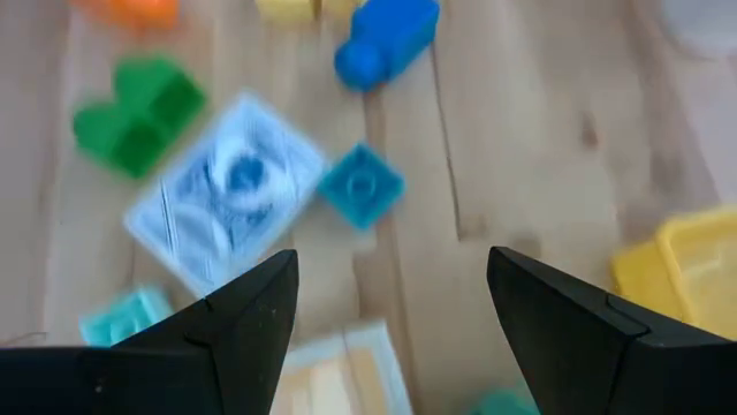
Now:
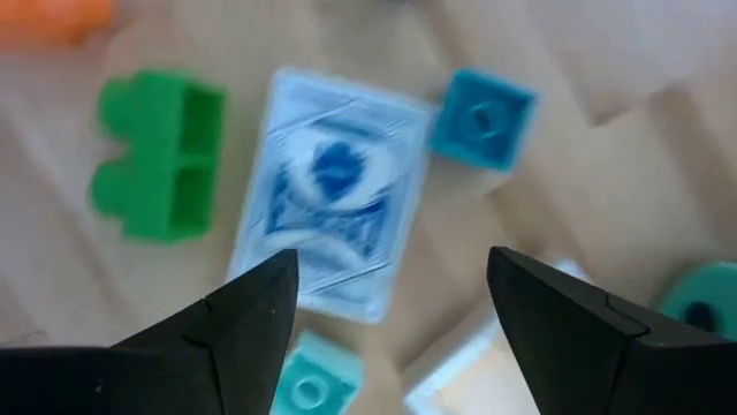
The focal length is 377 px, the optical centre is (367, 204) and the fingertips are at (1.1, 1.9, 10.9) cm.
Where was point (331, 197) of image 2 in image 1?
[229, 194]
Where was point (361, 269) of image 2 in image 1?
[224, 256]
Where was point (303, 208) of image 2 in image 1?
[211, 193]
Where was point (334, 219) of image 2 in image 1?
[226, 211]
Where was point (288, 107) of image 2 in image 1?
[235, 118]
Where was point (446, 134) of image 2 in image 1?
[329, 182]
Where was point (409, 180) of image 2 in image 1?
[289, 206]
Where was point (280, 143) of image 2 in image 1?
[218, 140]
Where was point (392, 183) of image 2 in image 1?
[276, 204]
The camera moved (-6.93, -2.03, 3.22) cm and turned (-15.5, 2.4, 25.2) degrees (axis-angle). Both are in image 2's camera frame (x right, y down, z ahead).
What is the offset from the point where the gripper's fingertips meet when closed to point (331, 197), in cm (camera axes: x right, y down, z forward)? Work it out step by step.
In image 1: (229, 194)
Lens distortion: small
Corrected for the turn = (229, 194) rotated by (15.5, -2.4, -25.2) degrees = (195, 158)
Disparity in x = 195 − 331 = -136 px
Pixels from centre = 195 − 367 = -172 px
Depth = (focal length × move right − pixels from centre × move ahead) / disparity = (377 × (-6.93) − (-172) × 3.22) / (-136) = (-2612.61 − (-553.84)) / (-136) = -2058.77 / (-136) = 15.1 cm
Right of the camera = (x − centre x) × depth / focal length = (331 − 367) × 15.1 / 377 = -1.4 cm
Down from the camera = (y − centre y) × depth / focal length = (197 − 204) × 15.1 / 377 = -0.3 cm
From the fingertips = (right, down, depth) − fingertips = (-1.4, -0.3, 15.1) − (1.1, 1.9, 10.9) = (-2.5, -2.2, 4.2) cm
Is that point where the fingertips would close? no
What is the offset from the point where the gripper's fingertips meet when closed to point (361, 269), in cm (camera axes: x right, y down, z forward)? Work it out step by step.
In image 1: (224, 256)
Lens distortion: small
Corrected for the turn = (224, 256) rotated by (15.5, -2.4, -25.2) degrees = (223, 216)
Disparity in x = 223 − 361 = -138 px
Pixels from centre = 223 − 367 = -144 px
Depth = (focal length × move right − pixels from centre × move ahead) / disparity = (377 × (-6.93) − (-144) × 3.22) / (-138) = (-2612.61 − (-463.68)) / (-138) = -2148.93 / (-138) = 15.6 cm
Right of the camera = (x − centre x) × depth / focal length = (361 − 367) × 15.6 / 377 = -0.2 cm
Down from the camera = (y − centre y) × depth / focal length = (269 − 204) × 15.6 / 377 = 2.7 cm
From the fingertips = (right, down, depth) − fingertips = (-0.2, 2.7, 15.6) − (1.1, 1.9, 10.9) = (-1.3, 0.8, 4.7) cm
Is that point where the fingertips would close? no
